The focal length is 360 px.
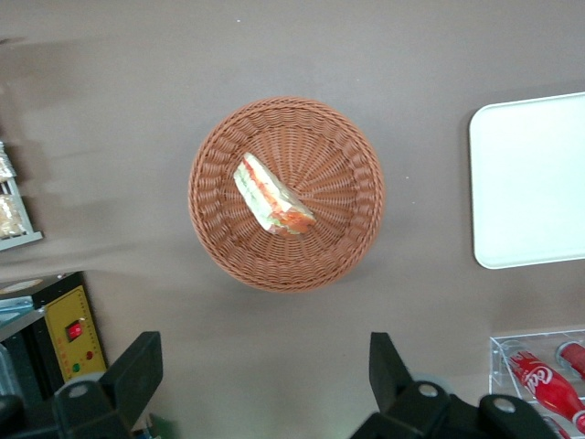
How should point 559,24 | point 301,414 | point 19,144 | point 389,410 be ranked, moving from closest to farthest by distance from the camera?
point 389,410
point 559,24
point 19,144
point 301,414

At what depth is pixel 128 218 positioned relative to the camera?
59.8 cm

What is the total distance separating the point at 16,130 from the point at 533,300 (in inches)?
35.84

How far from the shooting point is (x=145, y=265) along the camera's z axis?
612 millimetres

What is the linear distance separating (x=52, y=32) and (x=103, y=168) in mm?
216

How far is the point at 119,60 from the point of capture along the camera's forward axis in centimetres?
55.2

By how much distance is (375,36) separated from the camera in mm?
536

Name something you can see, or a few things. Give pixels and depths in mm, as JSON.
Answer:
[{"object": "tray", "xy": [530, 183], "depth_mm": 569}]

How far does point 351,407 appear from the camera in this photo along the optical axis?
653 millimetres

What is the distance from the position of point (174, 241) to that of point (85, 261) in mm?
163

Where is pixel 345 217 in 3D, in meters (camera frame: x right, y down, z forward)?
(0.080, -0.011, 0.569)

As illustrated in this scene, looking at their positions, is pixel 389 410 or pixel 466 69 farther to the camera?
pixel 466 69

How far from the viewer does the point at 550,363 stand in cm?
62.1

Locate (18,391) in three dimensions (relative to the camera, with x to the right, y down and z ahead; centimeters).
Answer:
(-37.6, 22.8, 48.1)

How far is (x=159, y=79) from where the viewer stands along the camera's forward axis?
1.822ft

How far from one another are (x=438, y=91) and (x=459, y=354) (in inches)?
17.73

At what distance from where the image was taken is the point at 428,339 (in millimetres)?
625
